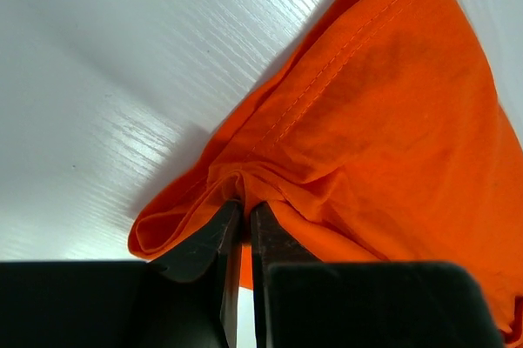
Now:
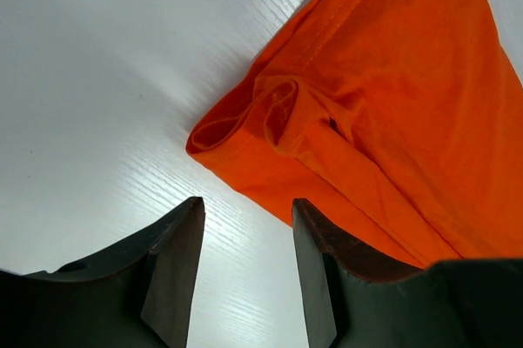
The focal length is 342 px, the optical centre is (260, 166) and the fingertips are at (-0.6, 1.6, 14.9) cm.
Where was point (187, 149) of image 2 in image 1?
[129, 245]
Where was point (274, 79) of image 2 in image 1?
[229, 168]
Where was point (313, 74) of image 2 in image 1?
[279, 156]
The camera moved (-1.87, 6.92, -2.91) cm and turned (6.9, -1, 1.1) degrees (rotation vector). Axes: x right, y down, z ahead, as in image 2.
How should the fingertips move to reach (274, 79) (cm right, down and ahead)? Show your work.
Same point in image 1: (229, 168)
Lens distortion: small
Corrected for the turn = (229, 168) rotated by (-6.9, 1, -1.1) degrees = (235, 210)
Shift in y = 210 − 79 = 131 px
Pixels from centre = 210 − 166 = 44 px
Depth = (focal length × move down − pixels from centre × move ahead) ÷ shift = (342 × 6.92 − 44 × (-2.91)) ÷ 131 = (2366.64 − (-128.04)) ÷ 131 = 2494.68 ÷ 131 = 19.0 cm
Right of the camera = (x − centre x) × depth ÷ focal length = (274 − 260) × 19.0 ÷ 342 = 0.8 cm
Down from the camera = (y − centre y) × depth ÷ focal length = (79 − 166) × 19.0 ÷ 342 = -4.8 cm
From the fingertips = (right, down, depth) − fingertips = (0.8, -4.8, 19.0) − (-0.6, 1.6, 14.9) = (1.4, -6.4, 4.1) cm
Would closing now pinch that exact spot? no
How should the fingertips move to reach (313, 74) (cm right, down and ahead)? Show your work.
Same point in image 1: (279, 156)
Lens distortion: small
Corrected for the turn = (279, 156) rotated by (-6.9, 1, -1.1) degrees = (285, 197)
Shift in y = 197 − 74 = 123 px
Pixels from centre = 197 − 166 = 31 px
Depth = (focal length × move down − pixels from centre × move ahead) ÷ shift = (342 × 6.92 − 31 × (-2.91)) ÷ 123 = (2366.64 − (-90.21)) ÷ 123 = 2456.85 ÷ 123 = 20.0 cm
Right of the camera = (x − centre x) × depth ÷ focal length = (313 − 260) × 20.0 ÷ 342 = 3.1 cm
Down from the camera = (y − centre y) × depth ÷ focal length = (74 − 166) × 20.0 ÷ 342 = -5.4 cm
From the fingertips = (right, down, depth) − fingertips = (3.1, -5.4, 20.0) − (-0.6, 1.6, 14.9) = (3.7, -7.0, 5.1) cm
Would closing now pinch that exact spot? no
